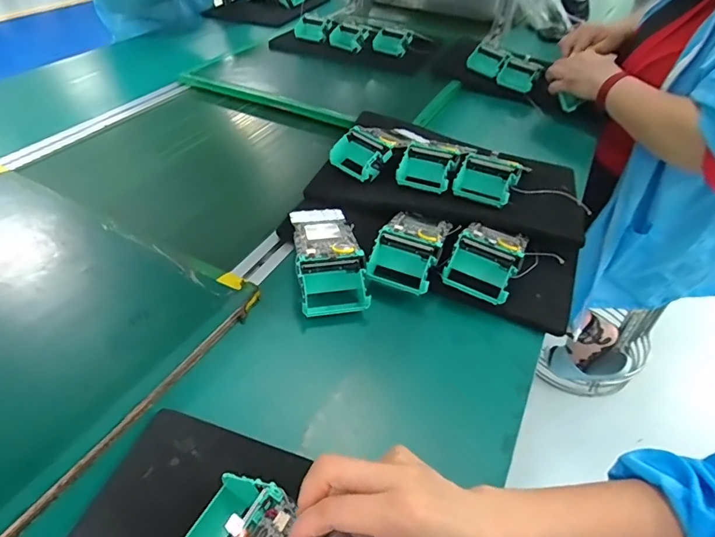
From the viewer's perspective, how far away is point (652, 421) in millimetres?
1401

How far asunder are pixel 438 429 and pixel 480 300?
0.148 m

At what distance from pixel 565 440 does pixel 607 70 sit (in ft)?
3.480

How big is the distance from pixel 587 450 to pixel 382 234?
4.138ft

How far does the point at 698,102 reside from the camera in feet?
2.197

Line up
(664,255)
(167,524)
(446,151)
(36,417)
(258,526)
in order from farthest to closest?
1. (664,255)
2. (36,417)
3. (446,151)
4. (167,524)
5. (258,526)

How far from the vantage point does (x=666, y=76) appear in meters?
0.746

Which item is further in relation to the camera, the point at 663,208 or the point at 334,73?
the point at 334,73

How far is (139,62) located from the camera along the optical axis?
131.0cm

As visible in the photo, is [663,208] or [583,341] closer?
[663,208]

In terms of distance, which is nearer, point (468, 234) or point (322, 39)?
point (468, 234)

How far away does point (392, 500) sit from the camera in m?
0.241

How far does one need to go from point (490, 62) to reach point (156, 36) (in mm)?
987

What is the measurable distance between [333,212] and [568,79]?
0.561m

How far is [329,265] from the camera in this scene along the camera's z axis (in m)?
0.473

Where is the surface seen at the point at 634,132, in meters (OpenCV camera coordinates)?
(0.482, -0.236, 0.789)

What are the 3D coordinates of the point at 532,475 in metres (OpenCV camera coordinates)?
(0.532, 0.629, 1.382)

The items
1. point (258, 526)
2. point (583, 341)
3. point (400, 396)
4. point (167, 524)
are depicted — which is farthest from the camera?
point (583, 341)

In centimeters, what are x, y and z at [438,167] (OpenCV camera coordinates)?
(10.7, -13.2, 59.7)

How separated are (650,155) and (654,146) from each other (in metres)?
0.018

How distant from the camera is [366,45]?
1.021 m

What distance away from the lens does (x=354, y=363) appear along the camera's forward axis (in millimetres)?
455

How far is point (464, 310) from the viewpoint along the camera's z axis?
494 millimetres
